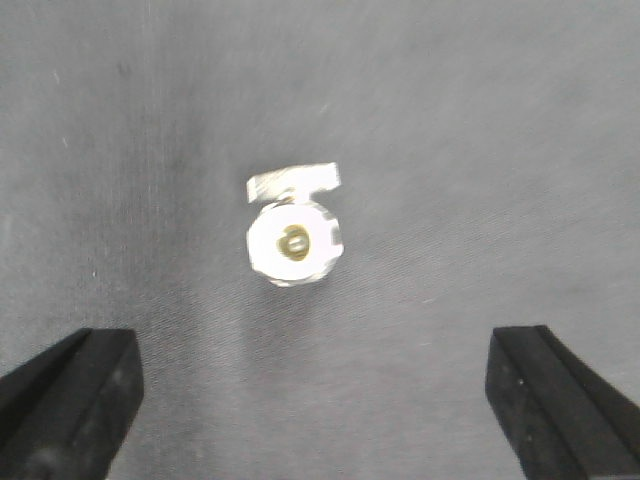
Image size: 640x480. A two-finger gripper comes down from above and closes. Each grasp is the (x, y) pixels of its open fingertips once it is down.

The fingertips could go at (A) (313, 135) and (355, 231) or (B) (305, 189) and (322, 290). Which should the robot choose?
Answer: B

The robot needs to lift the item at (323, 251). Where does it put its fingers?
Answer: [[296, 183], [297, 305]]

